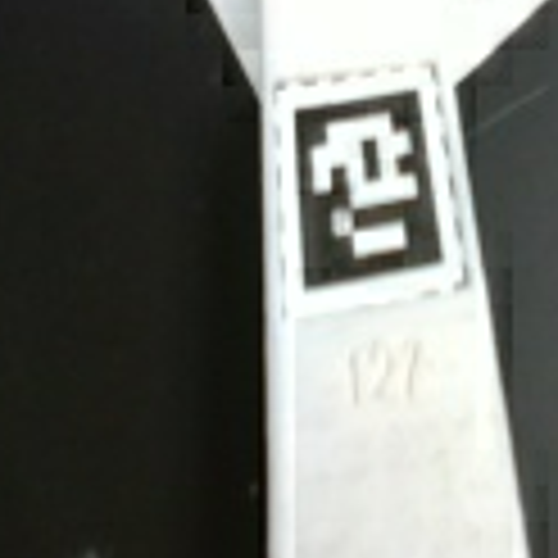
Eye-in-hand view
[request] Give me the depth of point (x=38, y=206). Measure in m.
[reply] 0.15 m
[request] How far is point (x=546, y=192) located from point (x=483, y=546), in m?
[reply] 0.07 m
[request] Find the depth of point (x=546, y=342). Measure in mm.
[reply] 124 mm
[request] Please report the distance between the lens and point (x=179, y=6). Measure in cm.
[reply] 17 cm
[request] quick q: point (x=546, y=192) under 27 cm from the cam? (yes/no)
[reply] Yes
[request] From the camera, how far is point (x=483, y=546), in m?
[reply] 0.08 m
